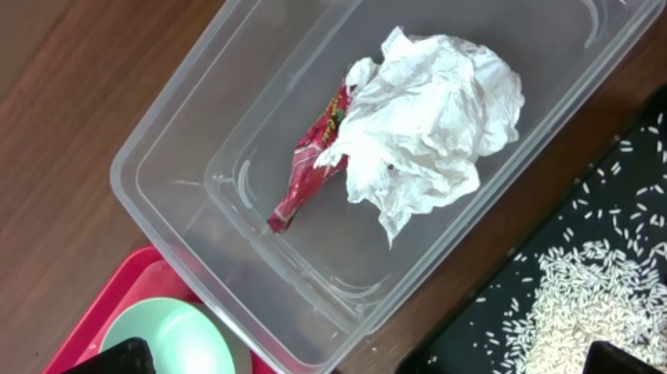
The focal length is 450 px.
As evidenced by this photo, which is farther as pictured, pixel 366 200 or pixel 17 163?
pixel 17 163

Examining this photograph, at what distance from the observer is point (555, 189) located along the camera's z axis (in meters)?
0.295

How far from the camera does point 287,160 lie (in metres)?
0.357

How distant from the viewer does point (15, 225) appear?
452 millimetres

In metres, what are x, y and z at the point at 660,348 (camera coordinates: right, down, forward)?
(0.206, 0.102, 0.262)

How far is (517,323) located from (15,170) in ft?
1.561

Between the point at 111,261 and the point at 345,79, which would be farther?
the point at 111,261

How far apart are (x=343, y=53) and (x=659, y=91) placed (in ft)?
0.721

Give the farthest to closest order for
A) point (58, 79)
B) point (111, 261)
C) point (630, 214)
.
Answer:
point (58, 79) → point (111, 261) → point (630, 214)

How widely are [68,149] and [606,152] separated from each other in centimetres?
45.5

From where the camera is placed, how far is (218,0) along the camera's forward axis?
1.304 feet

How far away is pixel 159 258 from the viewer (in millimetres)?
388

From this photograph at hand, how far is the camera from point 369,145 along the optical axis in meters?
0.301

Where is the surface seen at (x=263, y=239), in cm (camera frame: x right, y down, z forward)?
(-5.5, 4.1, 35.7)

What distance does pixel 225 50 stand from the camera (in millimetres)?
284

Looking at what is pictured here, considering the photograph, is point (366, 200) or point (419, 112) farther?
point (366, 200)

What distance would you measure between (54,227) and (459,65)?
15.36 inches

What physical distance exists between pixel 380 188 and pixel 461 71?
94mm

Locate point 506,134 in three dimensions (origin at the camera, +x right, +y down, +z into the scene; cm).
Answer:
(11.1, -3.4, 28.1)

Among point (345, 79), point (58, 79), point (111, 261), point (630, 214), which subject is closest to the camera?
point (630, 214)

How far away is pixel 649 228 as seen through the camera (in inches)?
10.69

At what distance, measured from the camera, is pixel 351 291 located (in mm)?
330

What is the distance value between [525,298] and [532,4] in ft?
0.673
